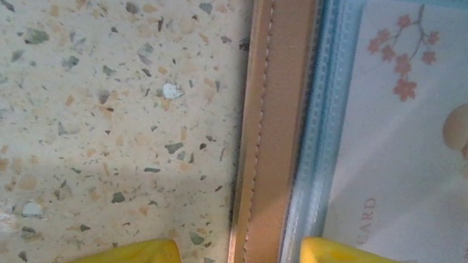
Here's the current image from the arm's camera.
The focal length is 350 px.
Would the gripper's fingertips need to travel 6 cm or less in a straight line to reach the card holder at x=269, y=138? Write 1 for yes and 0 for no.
1
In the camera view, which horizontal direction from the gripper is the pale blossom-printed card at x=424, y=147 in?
right
